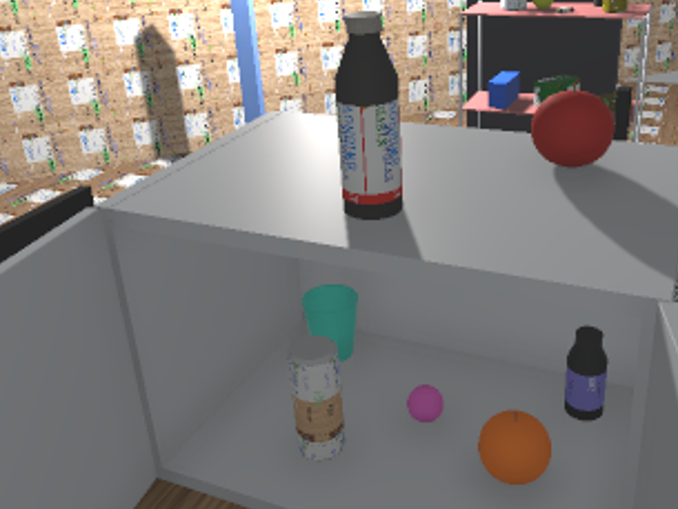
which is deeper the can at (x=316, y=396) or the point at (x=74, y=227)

The can at (x=316, y=396)

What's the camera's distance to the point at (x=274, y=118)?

0.929 metres

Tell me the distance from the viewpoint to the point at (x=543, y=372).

0.942 metres

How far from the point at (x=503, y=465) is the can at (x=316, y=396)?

0.202 metres

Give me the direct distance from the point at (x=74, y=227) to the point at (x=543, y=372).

0.590 metres

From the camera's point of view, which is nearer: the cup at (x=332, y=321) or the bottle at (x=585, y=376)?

The bottle

